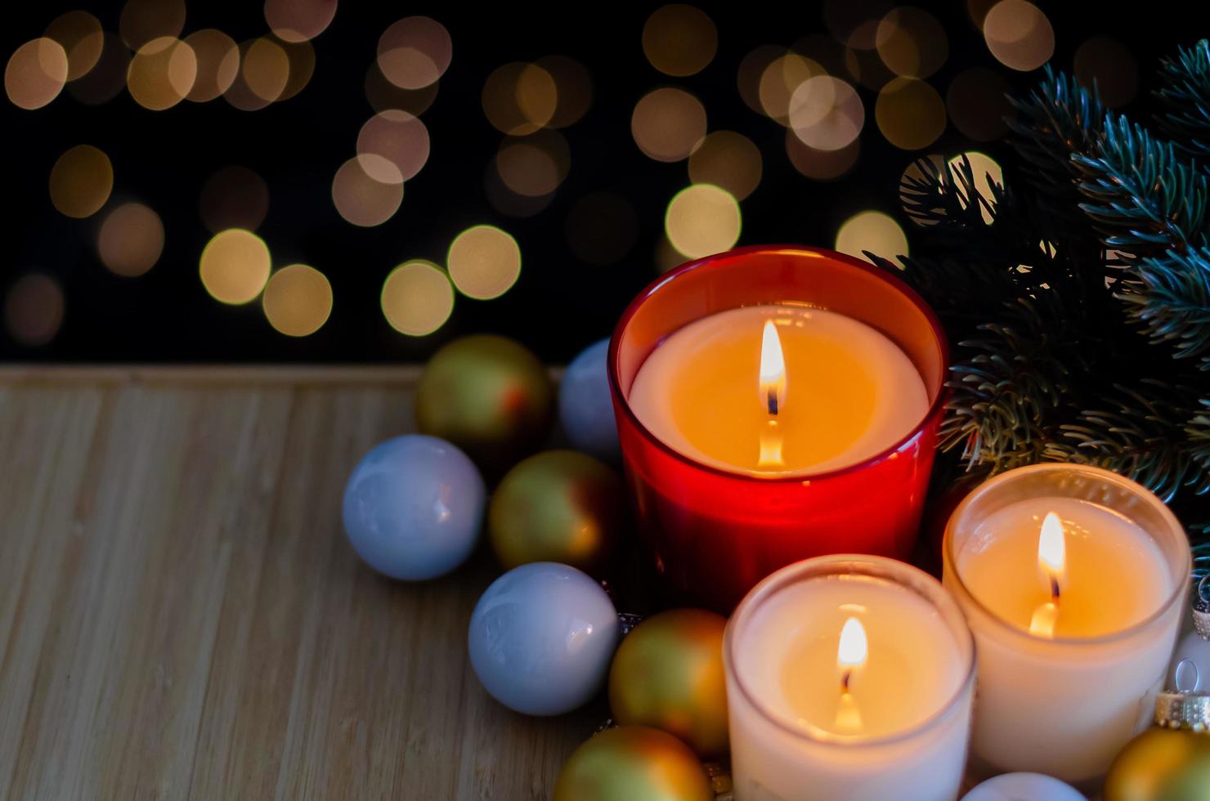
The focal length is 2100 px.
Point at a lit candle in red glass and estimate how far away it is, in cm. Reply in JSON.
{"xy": [776, 414], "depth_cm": 53.2}
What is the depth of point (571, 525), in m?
0.558
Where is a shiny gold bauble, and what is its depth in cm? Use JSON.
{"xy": [674, 677], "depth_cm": 51.8}
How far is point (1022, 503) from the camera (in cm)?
51.3
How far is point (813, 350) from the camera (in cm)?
55.3
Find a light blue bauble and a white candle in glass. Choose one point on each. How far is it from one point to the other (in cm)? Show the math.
Light blue bauble: pixel (542, 637), depth: about 53.0 cm
White candle in glass: pixel (1065, 612), depth: about 49.9 cm
Gap in the image plane: about 12.5 cm
Depth gap = 53.0 - 49.9 = 3.1 cm
Straight-line distance = sqrt(gap in the image plane^2 + depth gap^2) = sqrt(12.5^2 + 3.1^2) = 12.9 cm
